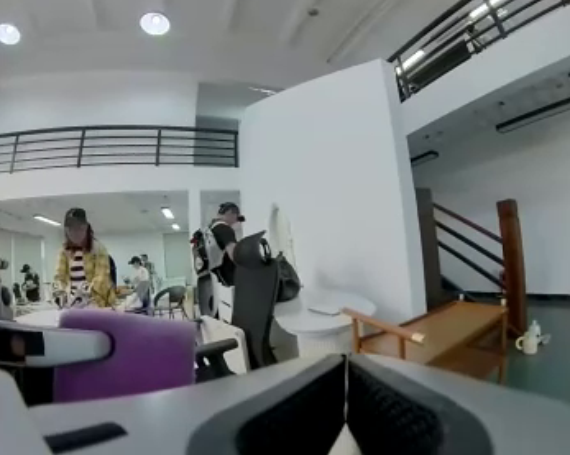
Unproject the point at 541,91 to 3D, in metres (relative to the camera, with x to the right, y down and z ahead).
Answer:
(2.489, -1.463, 1.474)

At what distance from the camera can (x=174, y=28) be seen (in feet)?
13.39

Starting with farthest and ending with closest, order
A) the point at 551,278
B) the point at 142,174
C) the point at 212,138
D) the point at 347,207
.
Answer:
1. the point at 212,138
2. the point at 142,174
3. the point at 551,278
4. the point at 347,207

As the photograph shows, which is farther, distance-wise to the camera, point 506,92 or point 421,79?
point 421,79

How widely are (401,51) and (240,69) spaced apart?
10.848 ft

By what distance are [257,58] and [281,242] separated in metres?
4.44

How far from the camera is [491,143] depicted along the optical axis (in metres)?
2.40

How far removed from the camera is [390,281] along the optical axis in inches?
41.80

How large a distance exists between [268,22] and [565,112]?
524.4 centimetres

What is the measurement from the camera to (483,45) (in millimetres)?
1520

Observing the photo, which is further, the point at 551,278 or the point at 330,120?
the point at 551,278

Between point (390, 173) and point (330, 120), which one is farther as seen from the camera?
point (330, 120)

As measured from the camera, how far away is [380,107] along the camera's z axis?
3.547ft

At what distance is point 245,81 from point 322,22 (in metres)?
1.98

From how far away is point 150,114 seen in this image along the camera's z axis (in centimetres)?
419.9

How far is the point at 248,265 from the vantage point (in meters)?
1.16

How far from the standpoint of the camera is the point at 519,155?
2.06 metres

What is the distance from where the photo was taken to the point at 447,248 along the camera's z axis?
2.11 metres

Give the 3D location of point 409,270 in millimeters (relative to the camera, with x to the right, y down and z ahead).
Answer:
(528, 186, 957)

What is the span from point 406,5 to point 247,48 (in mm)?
3340

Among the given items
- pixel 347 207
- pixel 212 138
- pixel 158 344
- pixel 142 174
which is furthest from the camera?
pixel 212 138

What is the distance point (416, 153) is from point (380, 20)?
129.20 inches

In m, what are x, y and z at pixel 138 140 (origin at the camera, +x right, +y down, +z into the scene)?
(-2.564, -1.470, 4.068)
